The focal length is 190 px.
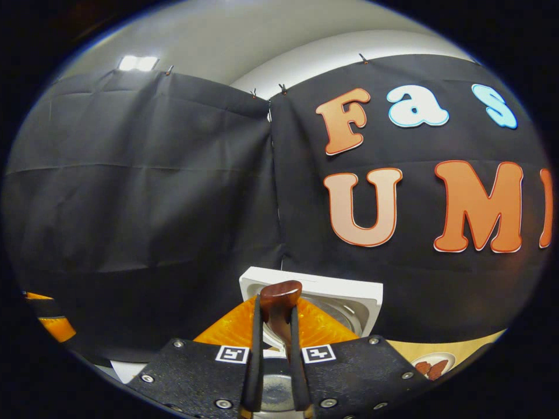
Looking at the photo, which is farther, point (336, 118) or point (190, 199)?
point (336, 118)

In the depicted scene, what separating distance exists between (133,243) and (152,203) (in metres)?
0.172

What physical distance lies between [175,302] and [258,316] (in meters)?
0.679

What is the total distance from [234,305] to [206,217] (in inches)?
18.97

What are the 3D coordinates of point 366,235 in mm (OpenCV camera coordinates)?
(330, 109, 650)

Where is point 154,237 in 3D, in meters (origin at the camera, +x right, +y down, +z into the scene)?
(-0.429, 0.106, 0.537)

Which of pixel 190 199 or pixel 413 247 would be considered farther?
pixel 190 199

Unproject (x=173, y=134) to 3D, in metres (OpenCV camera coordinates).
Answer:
(-0.427, -0.351, 0.615)

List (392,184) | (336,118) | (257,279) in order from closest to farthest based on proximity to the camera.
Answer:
(257,279), (392,184), (336,118)

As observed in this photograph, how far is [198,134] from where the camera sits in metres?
0.708

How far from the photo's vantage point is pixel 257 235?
88.7cm

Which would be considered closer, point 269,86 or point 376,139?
point 376,139

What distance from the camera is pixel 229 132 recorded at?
838 millimetres

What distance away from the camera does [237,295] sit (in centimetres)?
77.2

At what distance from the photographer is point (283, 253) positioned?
97.2 cm

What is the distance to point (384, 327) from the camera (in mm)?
520

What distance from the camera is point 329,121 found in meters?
0.771

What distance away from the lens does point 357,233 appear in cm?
68.0

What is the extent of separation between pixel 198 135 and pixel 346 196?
27.31 inches

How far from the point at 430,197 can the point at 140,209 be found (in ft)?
3.151

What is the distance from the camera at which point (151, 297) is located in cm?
48.8

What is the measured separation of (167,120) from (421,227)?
105.3 centimetres

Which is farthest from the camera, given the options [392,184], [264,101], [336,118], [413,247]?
[264,101]
